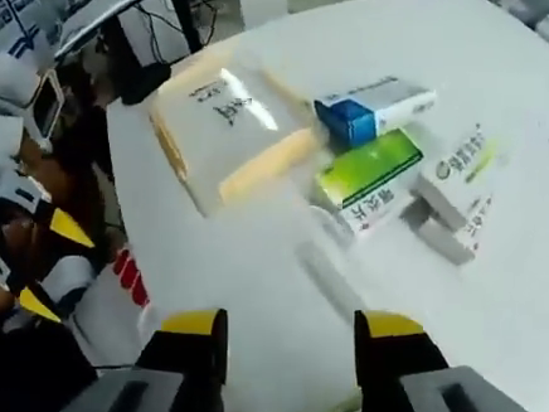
What depth does the camera see the blue-and-white box located at 369,111 at? (in mm) 245 mm
What depth does the camera see the green box located at 369,177 at? (in mm) 246 mm
What depth does the camera see the point at 447,349 at? (in mm) 190 mm
